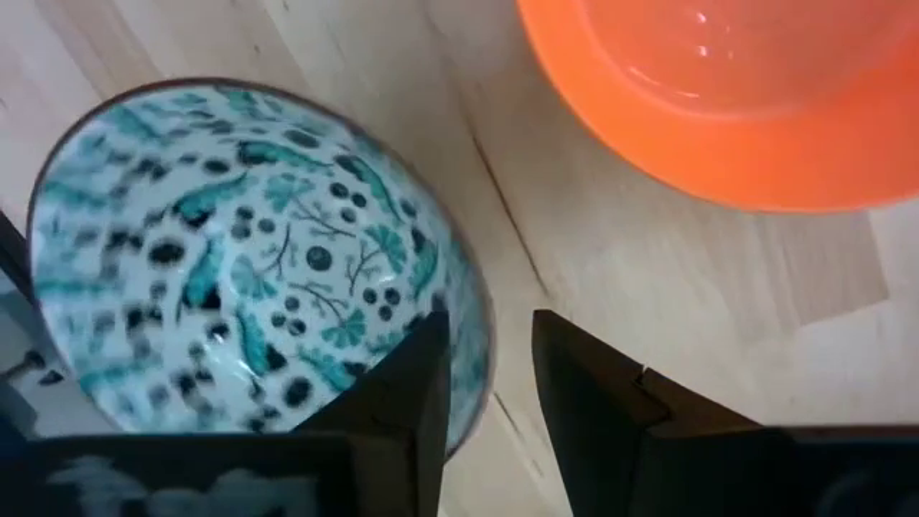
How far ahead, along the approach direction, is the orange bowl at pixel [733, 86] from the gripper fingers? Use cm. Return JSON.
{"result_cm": 3.1}
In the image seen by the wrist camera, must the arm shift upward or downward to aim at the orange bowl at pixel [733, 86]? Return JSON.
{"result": "up"}
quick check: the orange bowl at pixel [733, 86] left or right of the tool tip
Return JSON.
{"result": "right"}
